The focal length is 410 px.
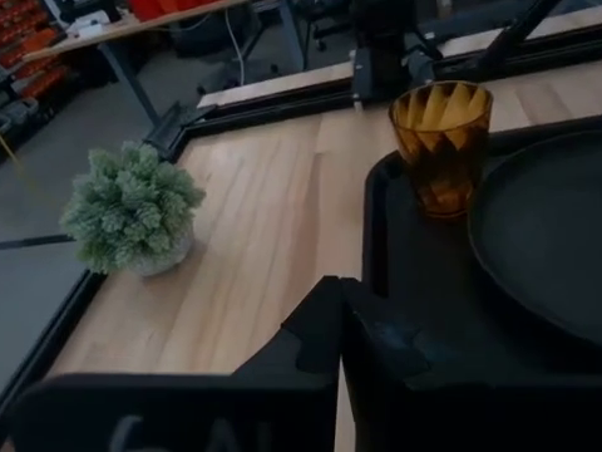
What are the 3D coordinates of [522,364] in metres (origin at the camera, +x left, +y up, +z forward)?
(-0.159, -0.100, 0.287)

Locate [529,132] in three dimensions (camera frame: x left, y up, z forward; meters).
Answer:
(-0.252, 0.103, 0.441)

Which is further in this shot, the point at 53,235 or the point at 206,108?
the point at 53,235

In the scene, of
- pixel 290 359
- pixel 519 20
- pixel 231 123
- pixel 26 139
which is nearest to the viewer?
pixel 290 359

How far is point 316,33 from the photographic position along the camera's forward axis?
305.9cm

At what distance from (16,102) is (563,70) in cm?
467.8

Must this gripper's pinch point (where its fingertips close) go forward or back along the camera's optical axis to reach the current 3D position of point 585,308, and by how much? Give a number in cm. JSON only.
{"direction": "forward", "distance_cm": 19.1}

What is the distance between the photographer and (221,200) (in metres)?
0.562

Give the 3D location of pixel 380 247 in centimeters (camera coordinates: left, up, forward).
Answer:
(-7.8, -2.2, 39.7)

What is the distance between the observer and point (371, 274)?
1.185 ft

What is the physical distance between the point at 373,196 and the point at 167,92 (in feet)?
12.092

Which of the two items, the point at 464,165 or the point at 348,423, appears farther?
the point at 464,165

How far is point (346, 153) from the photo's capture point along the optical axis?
556 mm

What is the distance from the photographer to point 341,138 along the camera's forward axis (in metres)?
0.587

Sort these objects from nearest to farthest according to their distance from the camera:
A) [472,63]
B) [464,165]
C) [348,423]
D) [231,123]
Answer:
[348,423]
[464,165]
[472,63]
[231,123]

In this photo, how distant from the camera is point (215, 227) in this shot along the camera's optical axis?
52.0 centimetres

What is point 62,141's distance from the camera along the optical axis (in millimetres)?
3612

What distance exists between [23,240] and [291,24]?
2123 mm

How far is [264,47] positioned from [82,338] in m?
3.420

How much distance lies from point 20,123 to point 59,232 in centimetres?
206.3

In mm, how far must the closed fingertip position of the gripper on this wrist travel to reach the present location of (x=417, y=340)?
40

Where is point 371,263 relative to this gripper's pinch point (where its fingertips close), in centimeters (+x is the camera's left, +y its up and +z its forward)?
(-5.3, -1.4, 26.2)

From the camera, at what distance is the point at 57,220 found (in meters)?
2.553

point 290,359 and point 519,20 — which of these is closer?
point 290,359

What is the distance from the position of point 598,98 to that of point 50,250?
259.7cm

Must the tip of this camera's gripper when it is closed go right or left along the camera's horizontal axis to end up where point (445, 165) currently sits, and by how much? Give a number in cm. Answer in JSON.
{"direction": "right", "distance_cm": 11.7}

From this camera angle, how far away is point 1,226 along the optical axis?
2732 millimetres
